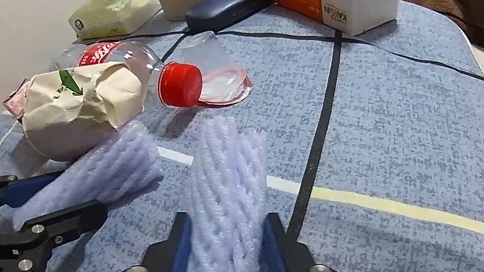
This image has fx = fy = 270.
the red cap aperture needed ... 3.0 cm
